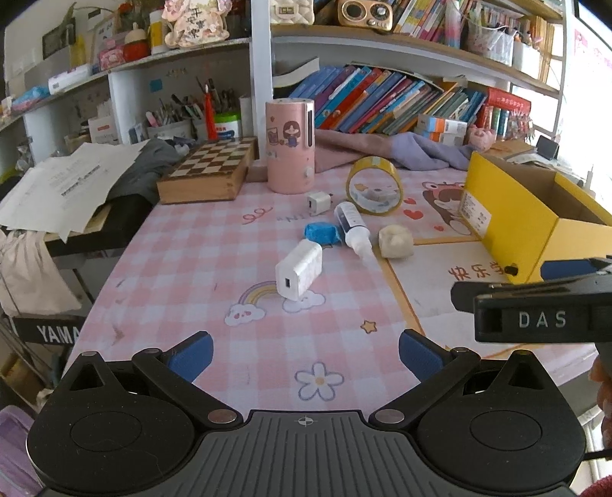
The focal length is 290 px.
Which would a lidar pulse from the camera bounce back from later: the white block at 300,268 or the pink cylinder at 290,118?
the pink cylinder

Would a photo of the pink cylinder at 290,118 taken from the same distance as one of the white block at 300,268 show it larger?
yes

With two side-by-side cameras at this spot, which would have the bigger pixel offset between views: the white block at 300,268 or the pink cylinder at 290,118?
the white block

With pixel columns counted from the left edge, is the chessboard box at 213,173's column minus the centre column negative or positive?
negative

